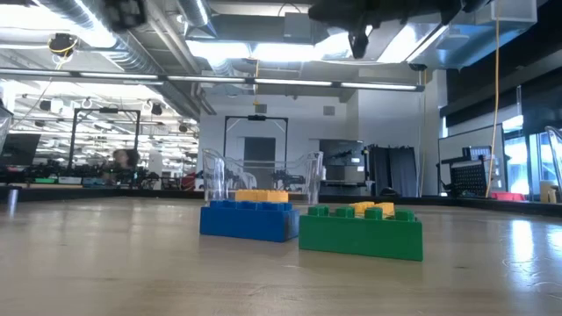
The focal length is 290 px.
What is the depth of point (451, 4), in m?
0.41
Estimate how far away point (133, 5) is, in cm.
40.2
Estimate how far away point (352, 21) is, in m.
0.43
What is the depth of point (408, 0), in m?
0.40
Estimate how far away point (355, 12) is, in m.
0.41
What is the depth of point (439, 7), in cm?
42.1
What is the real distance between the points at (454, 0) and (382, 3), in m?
0.10
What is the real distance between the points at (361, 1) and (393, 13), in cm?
6.2
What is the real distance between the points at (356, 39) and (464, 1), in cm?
15.8
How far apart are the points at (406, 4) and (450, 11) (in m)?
0.07
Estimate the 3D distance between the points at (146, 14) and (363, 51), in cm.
34.0
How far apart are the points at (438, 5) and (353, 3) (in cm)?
12.9
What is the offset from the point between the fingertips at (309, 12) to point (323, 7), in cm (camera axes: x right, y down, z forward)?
2.0, -0.2, -1.1
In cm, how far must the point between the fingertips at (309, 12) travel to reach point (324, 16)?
2.4
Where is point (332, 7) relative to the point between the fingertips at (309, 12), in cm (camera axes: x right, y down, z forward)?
3.1, 0.1, -1.7
